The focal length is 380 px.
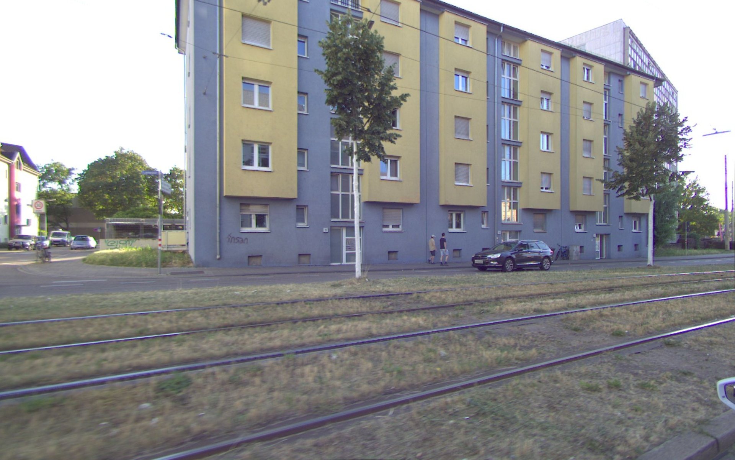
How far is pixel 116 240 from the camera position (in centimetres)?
2543

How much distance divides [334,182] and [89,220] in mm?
81824

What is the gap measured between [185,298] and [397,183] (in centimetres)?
1538

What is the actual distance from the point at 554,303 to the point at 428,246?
1515cm

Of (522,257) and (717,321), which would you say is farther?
(522,257)

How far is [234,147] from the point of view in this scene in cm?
1714

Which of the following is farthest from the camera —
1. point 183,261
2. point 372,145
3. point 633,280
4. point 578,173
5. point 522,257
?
point 578,173

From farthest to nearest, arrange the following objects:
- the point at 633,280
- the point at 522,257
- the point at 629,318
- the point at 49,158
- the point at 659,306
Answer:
the point at 49,158 → the point at 522,257 → the point at 633,280 → the point at 659,306 → the point at 629,318

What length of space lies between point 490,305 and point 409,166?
15472 millimetres

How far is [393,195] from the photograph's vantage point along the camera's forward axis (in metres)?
21.1

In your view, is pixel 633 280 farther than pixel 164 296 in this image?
Yes

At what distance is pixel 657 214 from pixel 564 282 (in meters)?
34.9

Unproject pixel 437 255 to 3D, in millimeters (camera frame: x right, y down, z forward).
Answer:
(3882, 1276, 21732)

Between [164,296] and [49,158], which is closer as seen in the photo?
[164,296]

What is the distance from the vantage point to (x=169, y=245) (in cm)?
2271

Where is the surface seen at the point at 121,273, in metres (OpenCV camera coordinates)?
(-9.25, 1.47, 14.03)

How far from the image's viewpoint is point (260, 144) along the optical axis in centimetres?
2109

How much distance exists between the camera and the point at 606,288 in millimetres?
9794

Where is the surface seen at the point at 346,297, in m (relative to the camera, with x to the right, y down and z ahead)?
(-0.47, 1.24, 7.49)

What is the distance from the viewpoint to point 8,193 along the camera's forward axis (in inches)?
1893

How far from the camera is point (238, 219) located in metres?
18.1

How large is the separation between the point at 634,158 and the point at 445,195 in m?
9.49

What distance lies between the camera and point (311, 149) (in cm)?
1947
